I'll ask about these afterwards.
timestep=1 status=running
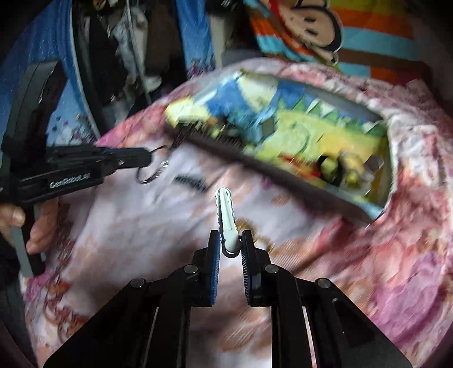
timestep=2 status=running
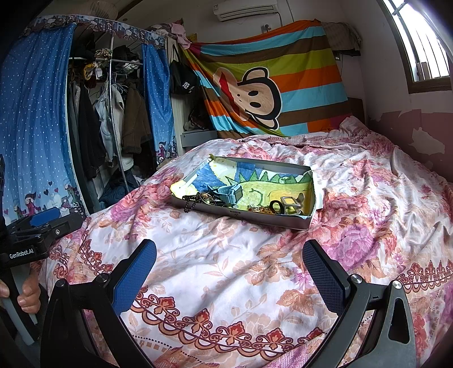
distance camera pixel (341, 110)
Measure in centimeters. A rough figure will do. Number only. 131
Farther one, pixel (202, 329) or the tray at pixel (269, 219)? tray at pixel (269, 219)
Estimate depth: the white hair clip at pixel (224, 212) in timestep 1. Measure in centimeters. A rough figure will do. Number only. 13
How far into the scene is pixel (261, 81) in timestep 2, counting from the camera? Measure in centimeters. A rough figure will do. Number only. 143
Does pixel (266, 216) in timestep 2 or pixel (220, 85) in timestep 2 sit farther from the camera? pixel (220, 85) in timestep 2
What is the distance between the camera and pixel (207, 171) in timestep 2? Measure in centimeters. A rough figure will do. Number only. 57
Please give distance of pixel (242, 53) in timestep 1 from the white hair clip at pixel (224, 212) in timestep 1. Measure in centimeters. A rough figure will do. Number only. 138
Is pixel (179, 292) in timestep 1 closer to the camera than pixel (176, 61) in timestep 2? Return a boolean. true
